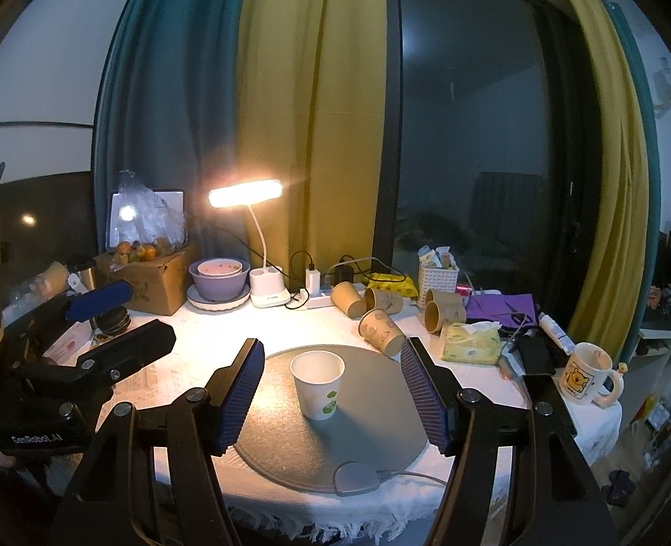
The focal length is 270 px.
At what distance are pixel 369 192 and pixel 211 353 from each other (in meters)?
0.53

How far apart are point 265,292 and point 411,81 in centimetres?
77.7

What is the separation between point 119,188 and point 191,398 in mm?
779

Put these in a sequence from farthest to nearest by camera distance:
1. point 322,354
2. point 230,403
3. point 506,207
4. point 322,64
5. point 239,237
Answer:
point 506,207
point 239,237
point 322,64
point 322,354
point 230,403

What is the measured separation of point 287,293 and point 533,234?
105.3cm

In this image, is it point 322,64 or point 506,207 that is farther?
point 506,207

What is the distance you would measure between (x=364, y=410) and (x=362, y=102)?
2.087 ft

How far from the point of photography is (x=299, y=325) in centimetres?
60.0

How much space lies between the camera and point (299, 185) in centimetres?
65.7

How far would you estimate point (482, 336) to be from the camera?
0.45 m

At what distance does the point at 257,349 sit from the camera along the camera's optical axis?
0.11m

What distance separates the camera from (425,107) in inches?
27.22

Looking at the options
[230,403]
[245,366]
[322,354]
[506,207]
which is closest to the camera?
[230,403]

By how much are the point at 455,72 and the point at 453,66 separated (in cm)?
2.4

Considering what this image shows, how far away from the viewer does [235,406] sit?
8.1cm

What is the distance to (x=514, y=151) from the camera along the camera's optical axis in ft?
2.67

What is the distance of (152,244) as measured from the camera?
0.56 metres

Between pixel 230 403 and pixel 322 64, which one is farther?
pixel 322 64

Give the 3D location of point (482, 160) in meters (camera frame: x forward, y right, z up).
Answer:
(0.798, 0.529, 0.400)

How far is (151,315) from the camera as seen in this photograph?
54.0 centimetres

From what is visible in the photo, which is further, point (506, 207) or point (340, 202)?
point (506, 207)

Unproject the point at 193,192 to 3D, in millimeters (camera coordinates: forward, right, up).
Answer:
(670, -407, 231)

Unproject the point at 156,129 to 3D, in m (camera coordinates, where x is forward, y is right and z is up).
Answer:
(0.549, -0.500, 0.401)
